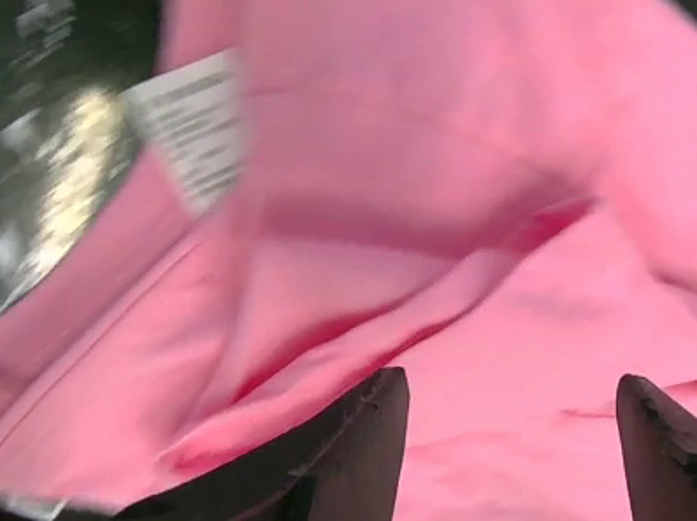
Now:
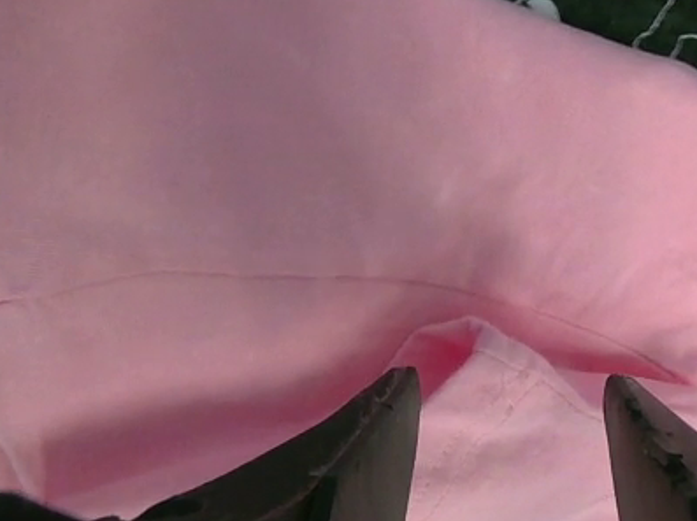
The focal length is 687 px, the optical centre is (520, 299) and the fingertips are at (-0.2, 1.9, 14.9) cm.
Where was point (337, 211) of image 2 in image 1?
[510, 98]
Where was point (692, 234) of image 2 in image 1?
out of view
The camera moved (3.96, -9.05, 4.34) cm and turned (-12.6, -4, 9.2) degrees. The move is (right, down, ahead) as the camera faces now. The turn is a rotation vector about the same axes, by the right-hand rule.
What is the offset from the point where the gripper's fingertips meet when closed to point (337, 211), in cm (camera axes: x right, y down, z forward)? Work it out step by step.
Same point in image 1: (510, 98)
Lens distortion: small
Without the rotation = (510, 98) rotated by (12.6, 4, -9.2) degrees = (511, -79)
Disparity in y = -79 - 211 = -290 px
Pixels from centre = -79 - 299 = -378 px
Depth = (focal length * move down - pixels from centre * move ahead) / disparity = (687 * (-9.05) - (-378) * 4.34) / (-290) = (-6217.35 - (-1640.52)) / (-290) = -4576.83 / (-290) = 15.8 cm
Right of the camera = (x - centre x) * depth / focal length = (337 - 520) * 15.8 / 687 = -4.2 cm
Down from the camera = (y - centre y) * depth / focal length = (211 - 299) * 15.8 / 687 = -2.0 cm
Offset = (right, down, depth) - fingertips = (-4.2, -2.0, 15.8) - (-0.2, 1.9, 14.9) = (-4.0, -3.9, 0.9) cm
Between the fingers? no
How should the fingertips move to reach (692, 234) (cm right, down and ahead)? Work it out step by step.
Same point in image 1: out of view, so can't triangulate
Depth by eye ~ 19.5 cm
Right of the camera = (x - centre x) * depth / focal length = (692 - 520) * 19.5 / 687 = 4.9 cm
Down from the camera = (y - centre y) * depth / focal length = (234 - 299) * 19.5 / 687 = -1.8 cm
Offset = (right, down, depth) - fingertips = (4.9, -1.8, 19.5) - (-0.2, 1.9, 14.9) = (5.1, -3.7, 4.6) cm
Between the fingers? no
